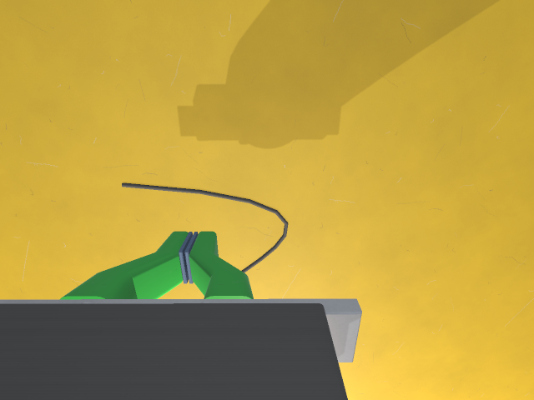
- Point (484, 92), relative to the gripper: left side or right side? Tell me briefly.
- For point (484, 92), it's right.
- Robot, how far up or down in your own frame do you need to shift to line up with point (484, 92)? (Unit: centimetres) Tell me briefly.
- Go 6.6 centimeters up.
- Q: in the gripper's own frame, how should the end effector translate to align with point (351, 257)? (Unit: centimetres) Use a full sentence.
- The move is 13.1 centimeters to the right and 10.7 centimeters down.
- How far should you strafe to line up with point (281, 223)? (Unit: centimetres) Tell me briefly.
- Approximately 5.0 centimeters to the right.
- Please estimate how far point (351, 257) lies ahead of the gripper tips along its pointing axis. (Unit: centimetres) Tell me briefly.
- Approximately 14.3 centimeters.
